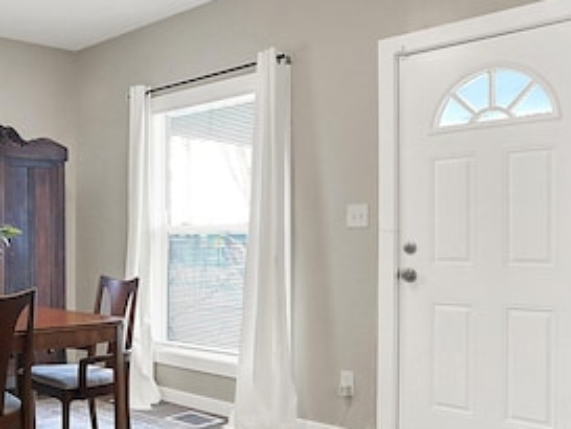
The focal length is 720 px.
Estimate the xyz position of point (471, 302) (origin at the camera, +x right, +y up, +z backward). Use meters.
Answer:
(0.83, -0.41, -3.61)

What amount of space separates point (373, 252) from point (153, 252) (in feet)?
5.65

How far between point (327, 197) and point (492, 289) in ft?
3.23

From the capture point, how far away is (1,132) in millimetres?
4556

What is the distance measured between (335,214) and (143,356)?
1.68 m

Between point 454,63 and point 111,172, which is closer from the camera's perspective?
point 454,63

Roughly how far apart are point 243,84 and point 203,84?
0.35 m

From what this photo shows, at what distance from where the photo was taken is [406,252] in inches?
149

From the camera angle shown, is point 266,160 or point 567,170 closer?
point 567,170

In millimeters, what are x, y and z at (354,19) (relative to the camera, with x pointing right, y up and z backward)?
(338, 1022, -3986)

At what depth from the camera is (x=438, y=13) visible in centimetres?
371

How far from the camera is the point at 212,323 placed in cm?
475

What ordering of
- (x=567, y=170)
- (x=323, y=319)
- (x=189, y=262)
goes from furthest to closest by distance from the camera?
1. (x=189, y=262)
2. (x=323, y=319)
3. (x=567, y=170)

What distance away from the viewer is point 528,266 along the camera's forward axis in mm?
3438

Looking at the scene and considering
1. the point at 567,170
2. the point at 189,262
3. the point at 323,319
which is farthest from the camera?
the point at 189,262

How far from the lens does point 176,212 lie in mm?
4988

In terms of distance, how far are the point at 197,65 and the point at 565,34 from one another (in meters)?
2.23

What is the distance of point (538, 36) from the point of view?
3.41 metres

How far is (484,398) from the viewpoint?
3552 millimetres

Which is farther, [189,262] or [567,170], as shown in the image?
[189,262]

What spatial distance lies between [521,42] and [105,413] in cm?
302

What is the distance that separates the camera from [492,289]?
3540 millimetres

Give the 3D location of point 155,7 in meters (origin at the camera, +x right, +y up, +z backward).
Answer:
(-0.86, 1.36, -4.72)
